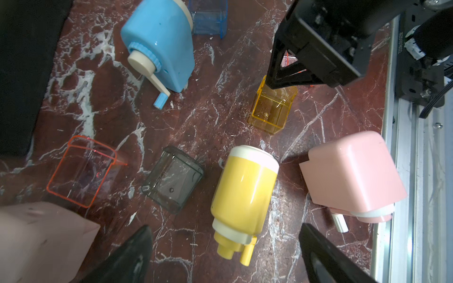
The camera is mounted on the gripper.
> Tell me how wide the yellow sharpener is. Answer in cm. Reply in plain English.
The width across the yellow sharpener works out to 4.6 centimetres.
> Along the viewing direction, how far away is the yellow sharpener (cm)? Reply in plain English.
Seen from the camera, the yellow sharpener lies at a depth of 12.7 centimetres.
